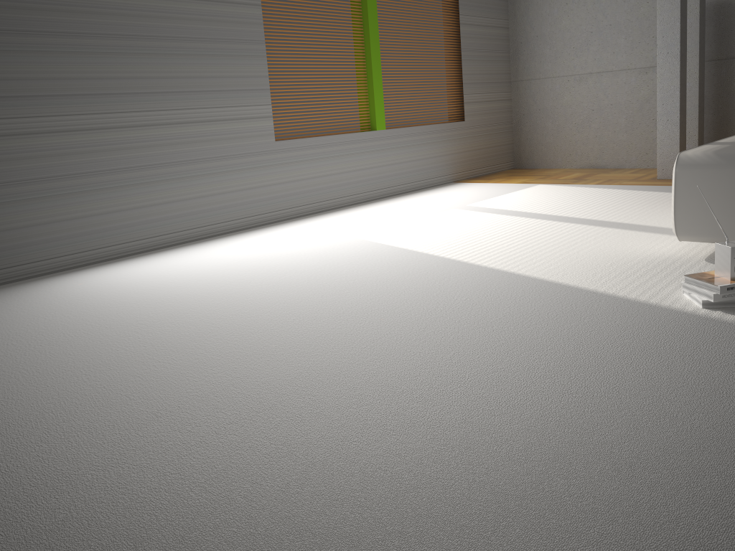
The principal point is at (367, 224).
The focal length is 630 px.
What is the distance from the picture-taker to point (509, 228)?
4.24 meters

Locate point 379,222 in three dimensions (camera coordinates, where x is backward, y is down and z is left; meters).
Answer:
(-4.90, -0.02, -0.09)

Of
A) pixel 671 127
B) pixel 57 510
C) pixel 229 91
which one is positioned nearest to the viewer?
pixel 57 510

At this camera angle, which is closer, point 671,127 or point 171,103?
point 171,103

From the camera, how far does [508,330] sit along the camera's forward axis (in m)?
2.33

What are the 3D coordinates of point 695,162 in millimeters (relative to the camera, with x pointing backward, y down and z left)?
(-3022, -297, -1561)

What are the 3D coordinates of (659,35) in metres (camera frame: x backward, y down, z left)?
(-5.82, -1.74, -2.68)

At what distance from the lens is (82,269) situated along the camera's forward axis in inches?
158

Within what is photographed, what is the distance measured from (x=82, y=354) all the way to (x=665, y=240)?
3.00m

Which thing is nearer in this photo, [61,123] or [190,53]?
[61,123]

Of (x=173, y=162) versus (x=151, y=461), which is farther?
(x=173, y=162)

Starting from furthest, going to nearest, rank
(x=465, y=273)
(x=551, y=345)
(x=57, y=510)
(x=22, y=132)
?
(x=22, y=132) > (x=465, y=273) > (x=551, y=345) > (x=57, y=510)

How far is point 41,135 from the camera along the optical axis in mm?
3852

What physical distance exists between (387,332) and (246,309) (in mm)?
764

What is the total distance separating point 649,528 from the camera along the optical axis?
1.21 meters

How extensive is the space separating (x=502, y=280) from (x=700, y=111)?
4.48m

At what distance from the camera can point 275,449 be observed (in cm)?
161

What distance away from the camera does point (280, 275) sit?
3432 mm

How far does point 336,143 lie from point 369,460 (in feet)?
14.4

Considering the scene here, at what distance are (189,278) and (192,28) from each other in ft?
6.64

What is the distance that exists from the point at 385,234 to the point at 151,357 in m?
2.26

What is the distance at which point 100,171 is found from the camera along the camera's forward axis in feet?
13.6

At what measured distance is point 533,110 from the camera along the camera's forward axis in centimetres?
780
